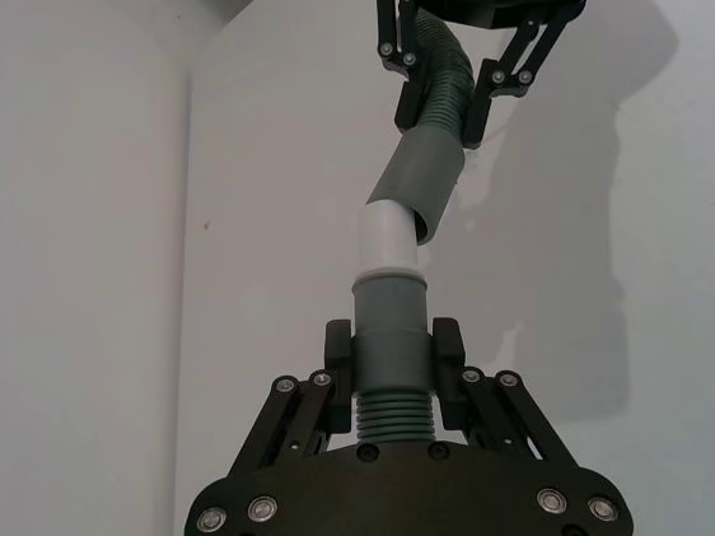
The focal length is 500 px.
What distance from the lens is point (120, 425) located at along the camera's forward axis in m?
0.44

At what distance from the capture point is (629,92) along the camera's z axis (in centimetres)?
28.2

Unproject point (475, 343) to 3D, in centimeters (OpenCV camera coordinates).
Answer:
(6.8, 4.3, 28.6)

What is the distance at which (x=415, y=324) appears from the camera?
0.15 metres

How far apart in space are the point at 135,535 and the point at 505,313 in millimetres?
354

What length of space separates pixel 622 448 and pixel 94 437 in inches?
15.87

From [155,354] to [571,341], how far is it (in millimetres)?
388

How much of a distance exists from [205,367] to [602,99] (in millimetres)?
338

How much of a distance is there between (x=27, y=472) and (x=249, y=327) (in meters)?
0.20

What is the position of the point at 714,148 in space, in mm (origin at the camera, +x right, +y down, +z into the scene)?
(178, -60, 242)

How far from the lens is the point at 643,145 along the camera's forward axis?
0.27 m

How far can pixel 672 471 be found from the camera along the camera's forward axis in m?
0.21

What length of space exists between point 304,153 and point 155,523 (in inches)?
13.66

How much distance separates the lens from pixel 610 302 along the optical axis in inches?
10.02

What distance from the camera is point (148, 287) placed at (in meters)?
0.53

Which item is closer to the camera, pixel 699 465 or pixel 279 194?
pixel 699 465

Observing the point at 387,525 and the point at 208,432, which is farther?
the point at 208,432

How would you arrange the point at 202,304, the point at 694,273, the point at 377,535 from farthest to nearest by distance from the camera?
the point at 202,304 > the point at 694,273 > the point at 377,535

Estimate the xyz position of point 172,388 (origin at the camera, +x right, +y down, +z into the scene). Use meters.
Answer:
(-0.176, 0.116, 0.481)

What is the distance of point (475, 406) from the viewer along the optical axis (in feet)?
0.43

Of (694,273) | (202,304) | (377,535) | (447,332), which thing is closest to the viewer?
(377,535)

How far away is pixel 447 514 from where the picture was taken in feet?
0.29

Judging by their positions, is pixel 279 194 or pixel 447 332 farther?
pixel 279 194
